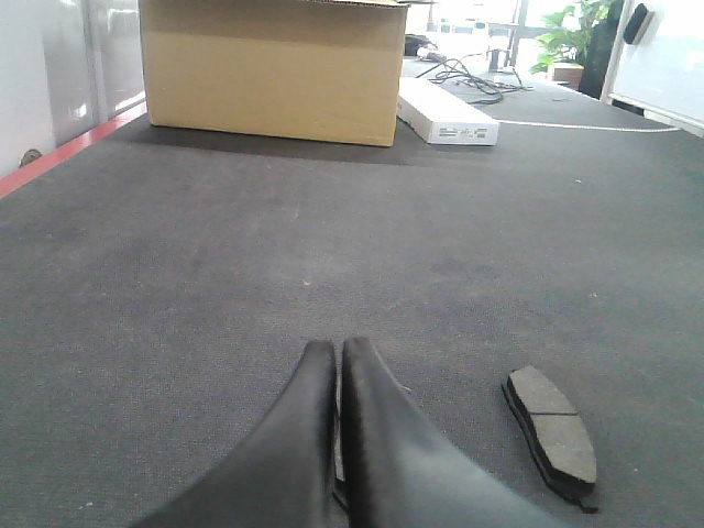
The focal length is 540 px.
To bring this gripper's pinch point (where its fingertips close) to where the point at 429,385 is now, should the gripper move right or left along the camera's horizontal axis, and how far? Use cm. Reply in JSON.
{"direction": "right", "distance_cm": 6.5}

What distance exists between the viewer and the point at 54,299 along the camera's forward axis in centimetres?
45.2

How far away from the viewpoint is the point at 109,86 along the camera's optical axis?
3.555 feet

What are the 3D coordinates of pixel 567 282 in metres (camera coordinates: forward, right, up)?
(0.549, 0.231, -0.041)

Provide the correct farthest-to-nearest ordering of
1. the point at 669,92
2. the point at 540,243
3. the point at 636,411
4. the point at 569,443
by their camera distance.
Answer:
the point at 669,92
the point at 540,243
the point at 636,411
the point at 569,443

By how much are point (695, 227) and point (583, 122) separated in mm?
743

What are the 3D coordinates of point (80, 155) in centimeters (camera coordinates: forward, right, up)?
(82.3, -38.5, 12.9)

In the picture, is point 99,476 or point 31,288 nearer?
point 99,476

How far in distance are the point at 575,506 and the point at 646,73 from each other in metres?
1.63

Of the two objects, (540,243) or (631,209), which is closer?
(540,243)

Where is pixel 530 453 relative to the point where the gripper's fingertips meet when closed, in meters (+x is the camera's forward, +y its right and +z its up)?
(0.213, 0.118, -0.100)

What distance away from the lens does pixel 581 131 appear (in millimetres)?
1281

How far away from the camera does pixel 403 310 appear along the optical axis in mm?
474

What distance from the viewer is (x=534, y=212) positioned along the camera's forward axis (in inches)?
28.82

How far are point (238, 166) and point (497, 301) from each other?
1.574 feet

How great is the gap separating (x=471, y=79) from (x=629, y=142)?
907 millimetres

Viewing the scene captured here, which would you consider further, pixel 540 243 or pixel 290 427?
pixel 540 243

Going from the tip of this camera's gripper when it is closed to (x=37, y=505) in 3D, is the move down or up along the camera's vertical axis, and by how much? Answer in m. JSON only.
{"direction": "down", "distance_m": 0.105}

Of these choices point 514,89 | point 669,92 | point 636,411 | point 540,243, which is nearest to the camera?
point 636,411

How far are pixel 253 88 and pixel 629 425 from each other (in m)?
0.80

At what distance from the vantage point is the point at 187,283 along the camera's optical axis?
1.619ft

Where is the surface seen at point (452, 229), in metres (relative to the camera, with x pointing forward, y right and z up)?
(0.659, 0.140, 0.014)

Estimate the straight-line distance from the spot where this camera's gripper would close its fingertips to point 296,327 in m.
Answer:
0.32

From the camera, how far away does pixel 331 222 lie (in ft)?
2.14

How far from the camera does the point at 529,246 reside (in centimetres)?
62.4

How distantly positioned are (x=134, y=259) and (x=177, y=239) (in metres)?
0.06

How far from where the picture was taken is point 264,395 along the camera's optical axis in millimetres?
364
